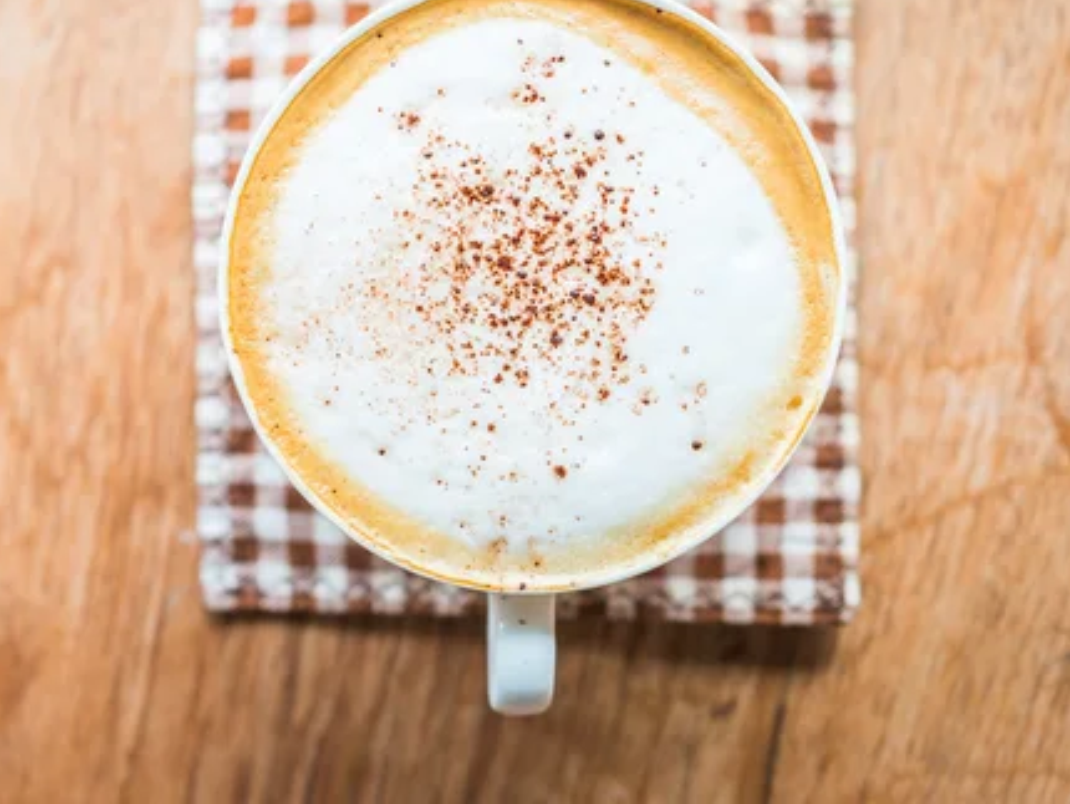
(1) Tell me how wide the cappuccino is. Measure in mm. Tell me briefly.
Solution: Best guess: 90 mm.
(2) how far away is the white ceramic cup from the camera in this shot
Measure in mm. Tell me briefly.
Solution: Somewhere near 314 mm.
